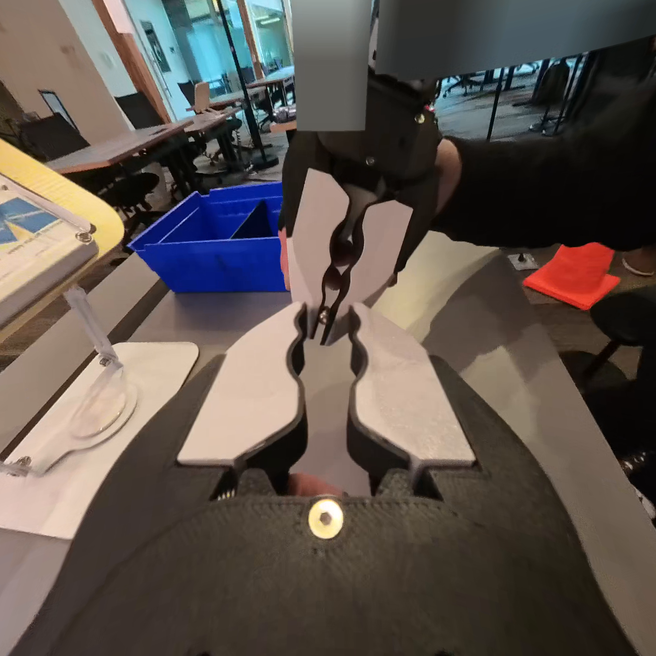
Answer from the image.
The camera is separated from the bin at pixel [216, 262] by 16.4in.
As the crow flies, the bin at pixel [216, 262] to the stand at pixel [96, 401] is 9.2in.
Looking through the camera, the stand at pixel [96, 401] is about 13.2in away.
